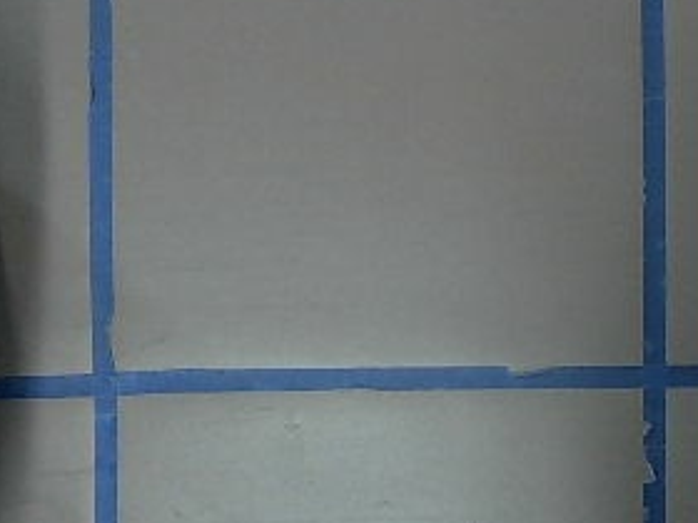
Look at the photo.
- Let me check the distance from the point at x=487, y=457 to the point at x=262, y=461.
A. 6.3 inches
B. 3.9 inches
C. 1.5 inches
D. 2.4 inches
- B.
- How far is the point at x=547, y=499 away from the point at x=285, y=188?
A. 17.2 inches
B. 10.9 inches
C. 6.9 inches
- C.
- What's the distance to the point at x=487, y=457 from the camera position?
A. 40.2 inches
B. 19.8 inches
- B.
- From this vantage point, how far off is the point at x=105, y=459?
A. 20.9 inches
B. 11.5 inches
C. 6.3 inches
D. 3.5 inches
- A.
